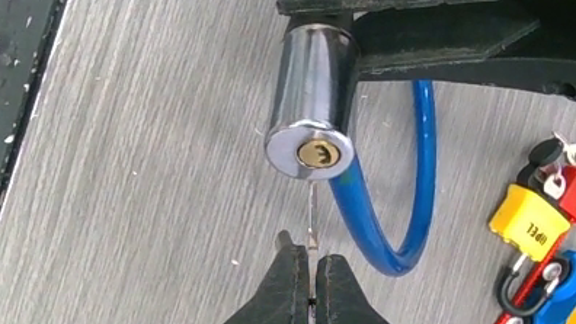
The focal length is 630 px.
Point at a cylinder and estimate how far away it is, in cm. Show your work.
Position in the image: (307, 146)
Endpoints: (309, 179), (312, 24)
Span in the image = √((312 − 309)² + (179 − 24)²) = 155 px
Actual span ≈ 4.5 cm
Distance = focal length × actual span / span in the image = 630 × 4.5 / 155 = 18.3 cm
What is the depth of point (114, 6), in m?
0.33
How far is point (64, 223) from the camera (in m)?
0.33
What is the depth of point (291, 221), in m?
0.38
